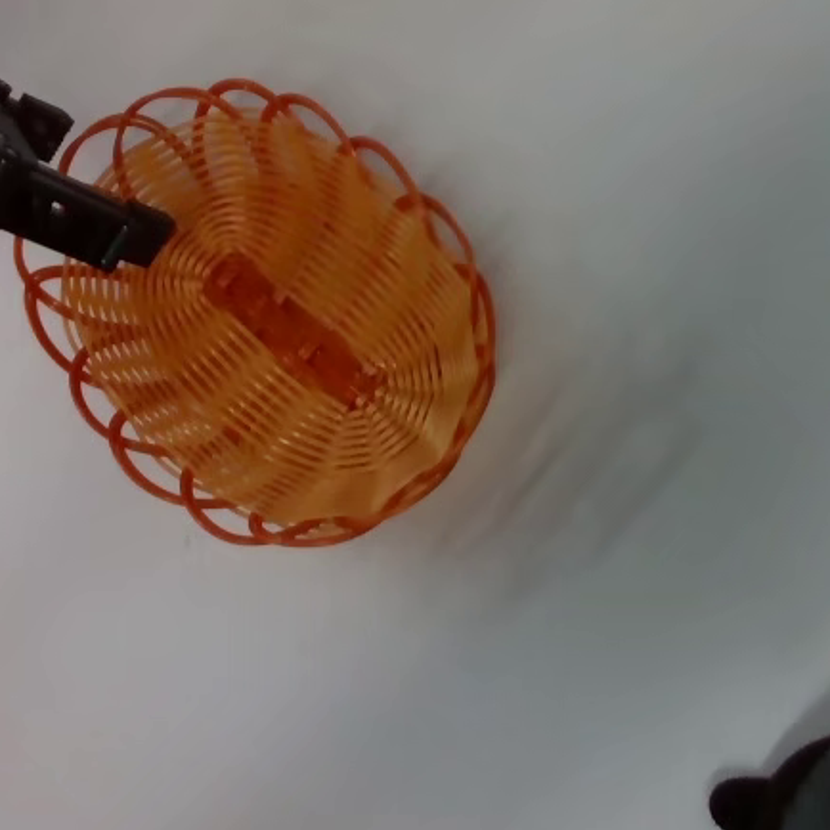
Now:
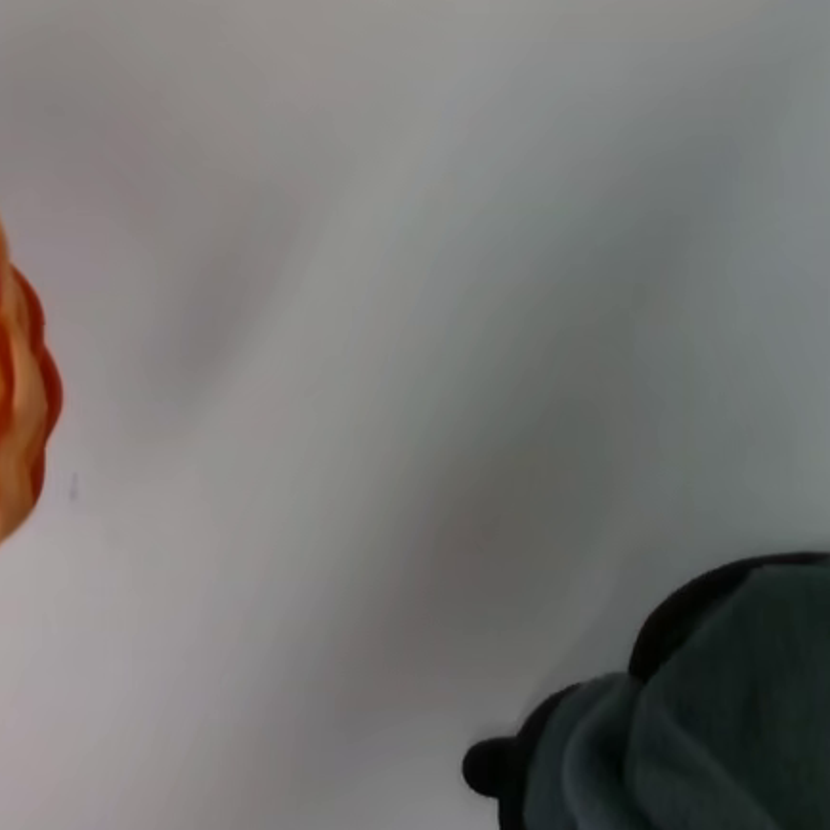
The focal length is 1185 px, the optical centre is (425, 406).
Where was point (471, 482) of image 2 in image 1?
[736, 513]
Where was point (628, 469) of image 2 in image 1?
out of view
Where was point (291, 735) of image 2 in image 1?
[530, 751]
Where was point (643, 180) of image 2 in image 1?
out of view
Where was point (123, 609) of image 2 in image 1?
[367, 607]
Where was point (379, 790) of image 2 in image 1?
[618, 817]
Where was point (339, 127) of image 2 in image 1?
[622, 134]
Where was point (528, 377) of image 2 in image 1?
[806, 410]
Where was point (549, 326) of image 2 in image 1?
out of view
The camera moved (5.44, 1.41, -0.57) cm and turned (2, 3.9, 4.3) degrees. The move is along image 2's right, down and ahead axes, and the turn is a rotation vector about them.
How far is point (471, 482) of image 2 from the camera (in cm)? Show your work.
Match in image 1: (736, 513)
Lens distortion: small
Without the rotation = (736, 513) rotated by (-2, -3.9, -4.3) degrees = (661, 532)
Shift in x = 661 − 471 = 190 px
Pixels from centre = 661 − 425 = 236 px
Depth = (focal length × move right − pixels from centre × move ahead) / shift = (1185 × 5.44 − 236 × (-0.57)) / 190 = (6446.4 − (-134.52)) / 190 = 6580.92 / 190 = 34.6 cm
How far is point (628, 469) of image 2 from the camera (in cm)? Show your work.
Match in image 1: out of view, so can't triangulate
Depth by eye ≈ 34.5 cm
